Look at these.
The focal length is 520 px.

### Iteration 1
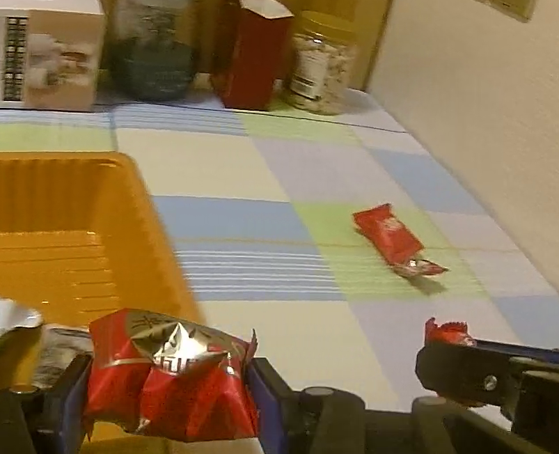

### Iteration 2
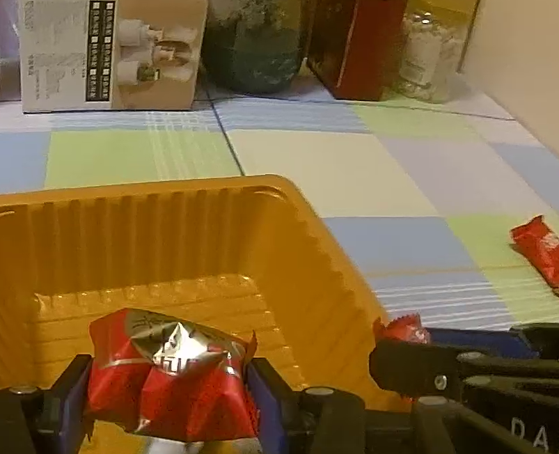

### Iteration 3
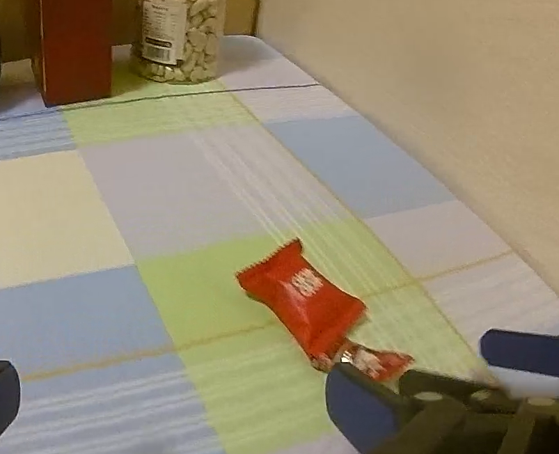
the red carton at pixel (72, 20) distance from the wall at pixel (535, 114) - 396 millimeters
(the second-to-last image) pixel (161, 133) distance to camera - 495 millimeters
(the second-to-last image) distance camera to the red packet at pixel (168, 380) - 126 millimeters
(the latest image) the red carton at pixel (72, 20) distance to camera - 408 millimeters
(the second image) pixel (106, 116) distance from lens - 499 millimeters
